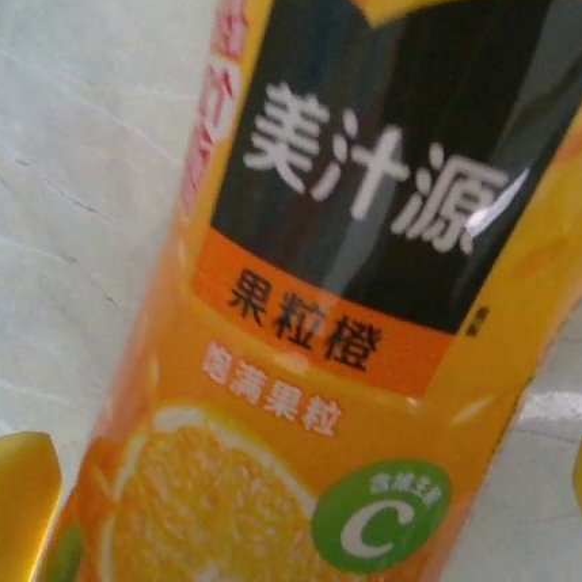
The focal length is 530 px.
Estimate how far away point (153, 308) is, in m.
0.07
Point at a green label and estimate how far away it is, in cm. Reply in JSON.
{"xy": [387, 508], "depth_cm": 5.9}
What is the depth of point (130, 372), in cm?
6.9
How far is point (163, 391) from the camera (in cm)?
6.2
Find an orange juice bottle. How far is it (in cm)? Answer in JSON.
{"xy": [447, 114], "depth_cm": 4.5}
